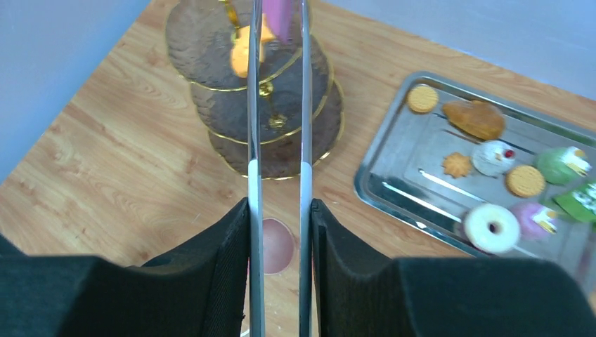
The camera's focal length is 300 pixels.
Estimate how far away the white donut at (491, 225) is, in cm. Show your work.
Actual size ≈ 7.0 cm
Edge pixels: (478, 249), (505, 208)
Size in the image = √((505 - 478)² + (249 - 208)²) = 49 px
Depth = focal length × actual size / size in the image = 300 × 7.0 / 49 = 42.9 cm
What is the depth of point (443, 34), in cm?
52.7
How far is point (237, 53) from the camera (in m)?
0.30
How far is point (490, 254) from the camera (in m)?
0.43
